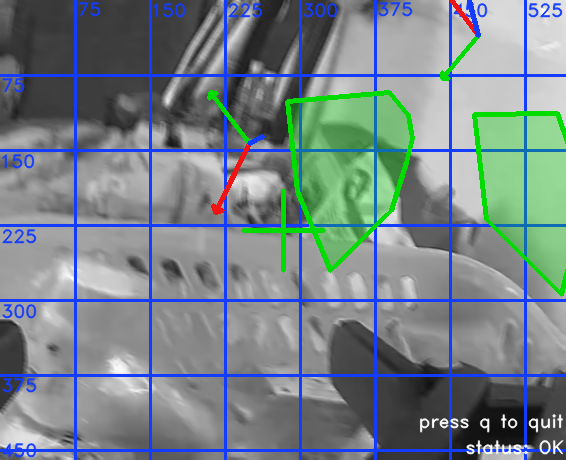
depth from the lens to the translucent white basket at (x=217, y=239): 275 millimeters.
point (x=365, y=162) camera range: 836 millimeters.
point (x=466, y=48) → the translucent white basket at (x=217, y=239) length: 941 millimeters.
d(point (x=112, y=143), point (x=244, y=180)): 275 millimeters.
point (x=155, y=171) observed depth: 1015 millimeters.
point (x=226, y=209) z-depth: 1036 millimeters.
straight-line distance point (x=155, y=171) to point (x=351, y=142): 358 millimeters.
